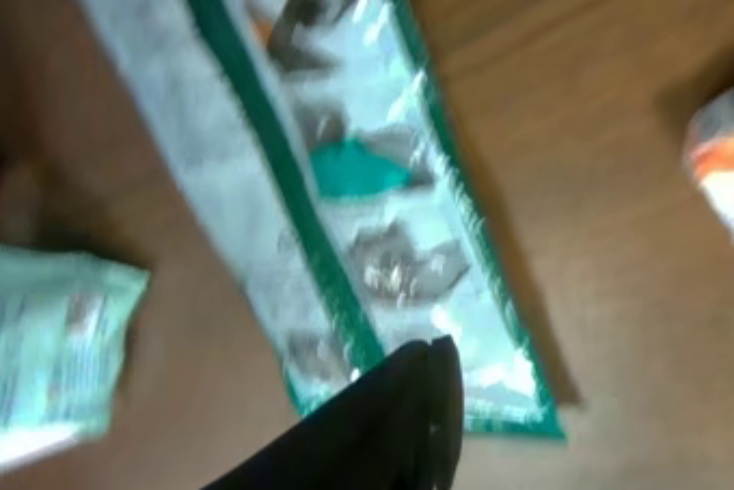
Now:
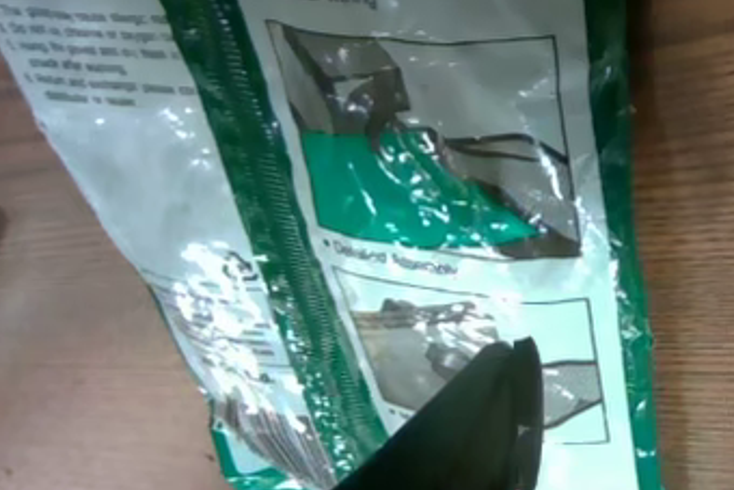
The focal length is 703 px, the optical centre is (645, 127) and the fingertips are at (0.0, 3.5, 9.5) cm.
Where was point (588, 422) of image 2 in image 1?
[464, 282]
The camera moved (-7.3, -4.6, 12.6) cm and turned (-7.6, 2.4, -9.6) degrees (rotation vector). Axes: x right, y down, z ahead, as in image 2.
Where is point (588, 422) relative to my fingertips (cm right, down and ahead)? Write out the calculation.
Same point in image 1: (464, 282)
Lens distortion: small
Without the rotation = (464, 282) rotated by (7.6, -2.4, 9.6) degrees = (420, 154)
Parallax in y = 154 − 422 = -268 px
Pixels from centre = 154 − 127 = 27 px
Depth = (focal length × move down − pixels from centre × move ahead) / parallax = (703 × (-4.6) − 27 × 12.6) / (-268) = (-3233.8 − 340.2) / (-268) = -3574 / (-268) = 13.3 cm
Right of the camera = (x − centre x) × depth / focal length = (588 − 645) × 13.3 / 703 = -1.1 cm
Down from the camera = (y − centre y) × depth / focal length = (422 − 127) × 13.3 / 703 = 5.6 cm
From the fingertips = (right, down, depth) − fingertips = (-1.1, 5.6, 13.3) − (0.0, 3.5, 9.5) = (-1.1, 2.1, 3.8) cm
Between the fingers? no
